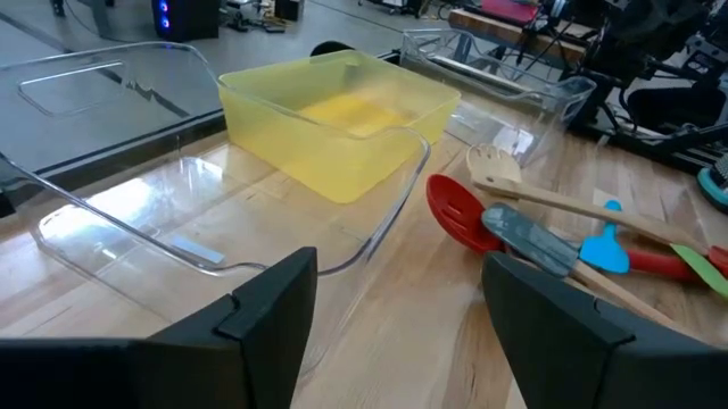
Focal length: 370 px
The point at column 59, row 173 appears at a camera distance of 30.3 centimeters.
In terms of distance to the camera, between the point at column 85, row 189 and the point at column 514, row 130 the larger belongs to the point at column 514, row 130.
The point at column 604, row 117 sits 66.9 centimeters from the camera.
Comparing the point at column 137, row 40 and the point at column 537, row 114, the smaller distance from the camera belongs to the point at column 537, row 114.
